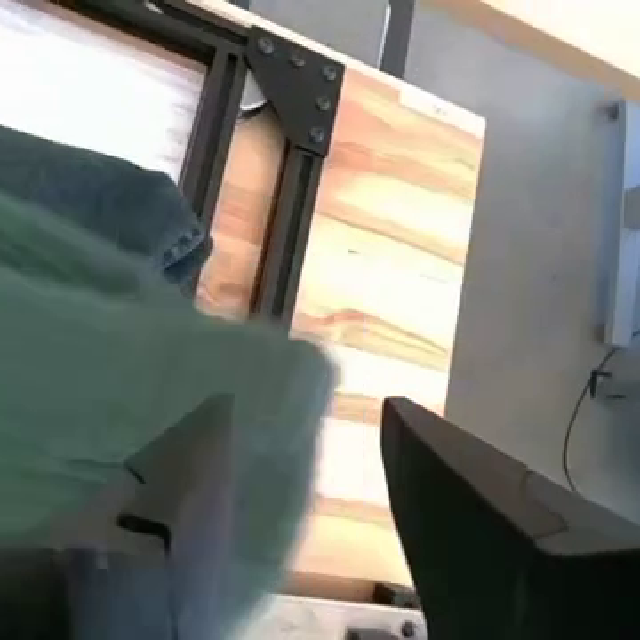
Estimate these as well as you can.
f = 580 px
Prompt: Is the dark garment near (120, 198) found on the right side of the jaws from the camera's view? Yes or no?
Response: No

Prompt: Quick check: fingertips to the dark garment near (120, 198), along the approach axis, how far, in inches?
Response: 6.9 in

